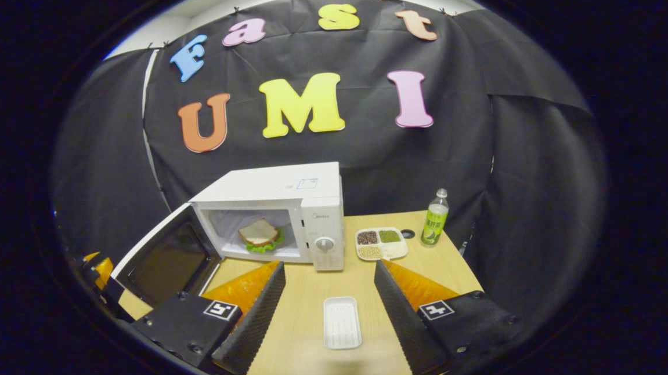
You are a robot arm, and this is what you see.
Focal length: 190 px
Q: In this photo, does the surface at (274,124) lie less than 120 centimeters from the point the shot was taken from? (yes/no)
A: Yes
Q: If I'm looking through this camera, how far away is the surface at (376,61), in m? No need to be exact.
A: 0.60 meters
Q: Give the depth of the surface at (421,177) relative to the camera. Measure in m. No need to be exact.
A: 0.76 meters
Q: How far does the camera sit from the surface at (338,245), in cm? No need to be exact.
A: 41 centimeters
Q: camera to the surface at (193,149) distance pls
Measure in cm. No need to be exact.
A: 71 centimeters
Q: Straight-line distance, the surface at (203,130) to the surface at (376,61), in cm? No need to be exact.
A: 86 centimeters
